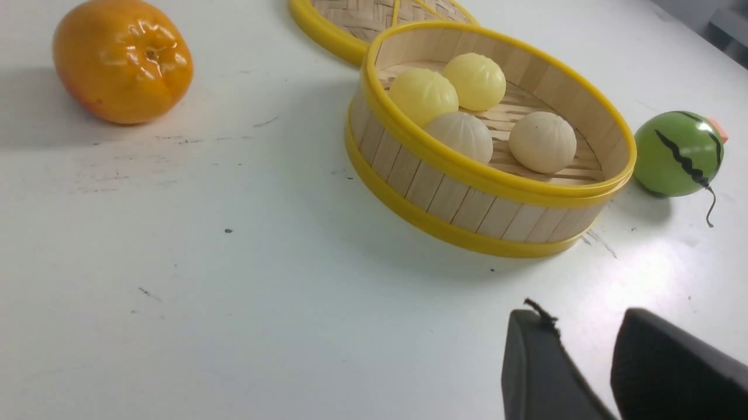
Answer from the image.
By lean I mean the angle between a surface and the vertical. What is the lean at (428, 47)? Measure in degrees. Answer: 8
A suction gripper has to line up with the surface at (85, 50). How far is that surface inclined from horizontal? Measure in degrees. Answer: 60
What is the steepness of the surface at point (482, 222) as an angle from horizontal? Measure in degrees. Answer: 88
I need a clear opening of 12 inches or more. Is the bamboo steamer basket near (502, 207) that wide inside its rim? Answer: no
